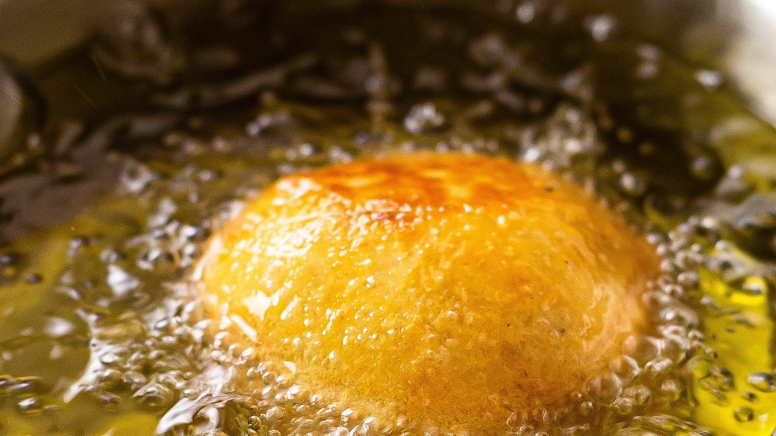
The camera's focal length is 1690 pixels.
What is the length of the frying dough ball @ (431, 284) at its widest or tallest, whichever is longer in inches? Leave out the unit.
3.2

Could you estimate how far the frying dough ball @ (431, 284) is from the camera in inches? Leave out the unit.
12.2

